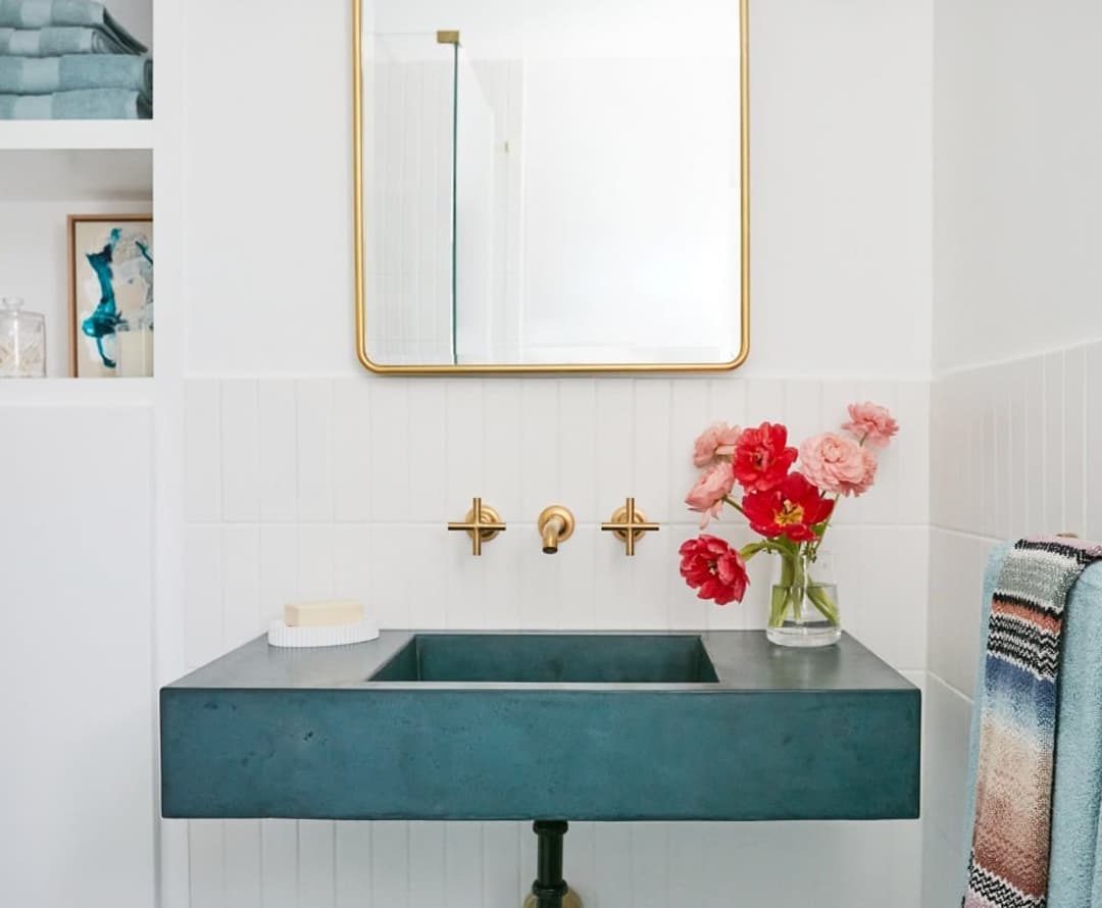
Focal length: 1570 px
Which object lies further away from the lens, the teal concrete sink at [541, 729] or the spot at pixel [204, 406]?
Answer:
The spot at pixel [204, 406].
In this picture, how far from the camera is the clear glass vase?
Answer:
6.4 feet.
What's the range from the camera to the framed artwork at [110, 294]?
Answer:
7.1 feet.
